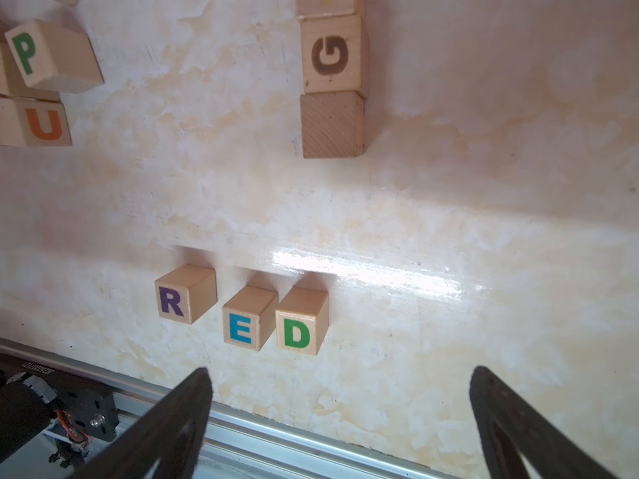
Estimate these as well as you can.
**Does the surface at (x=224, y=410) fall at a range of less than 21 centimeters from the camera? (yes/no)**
No.

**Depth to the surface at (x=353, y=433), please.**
22.9 centimeters.

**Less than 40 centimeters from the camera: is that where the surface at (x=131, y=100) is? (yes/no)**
Yes.

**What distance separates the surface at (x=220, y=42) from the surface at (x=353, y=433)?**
28.9 centimeters.

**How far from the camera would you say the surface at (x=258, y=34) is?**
16.2 centimeters.

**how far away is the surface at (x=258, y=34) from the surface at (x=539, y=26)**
15.1 centimeters.

